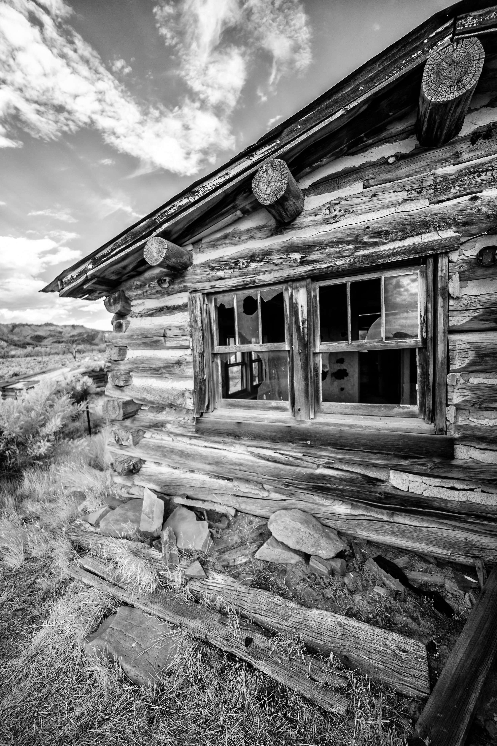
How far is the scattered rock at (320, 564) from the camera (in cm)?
283.6
